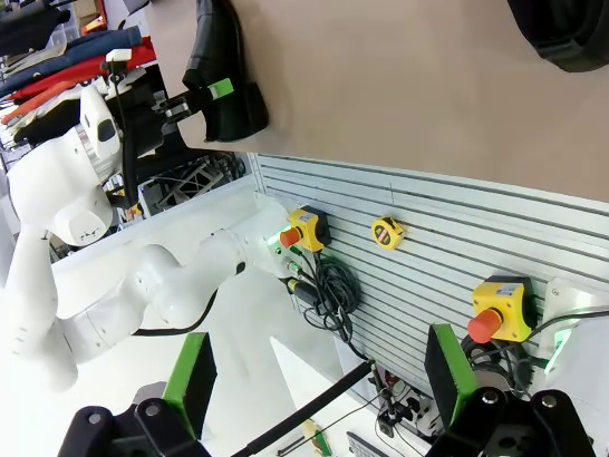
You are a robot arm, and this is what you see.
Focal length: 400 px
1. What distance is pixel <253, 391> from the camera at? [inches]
67.6
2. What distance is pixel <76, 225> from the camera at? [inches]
18.5
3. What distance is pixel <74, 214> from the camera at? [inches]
18.2
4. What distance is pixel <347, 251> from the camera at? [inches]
34.9
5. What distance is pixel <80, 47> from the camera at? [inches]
57.9
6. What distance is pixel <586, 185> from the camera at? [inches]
10.7
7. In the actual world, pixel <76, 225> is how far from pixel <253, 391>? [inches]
57.2
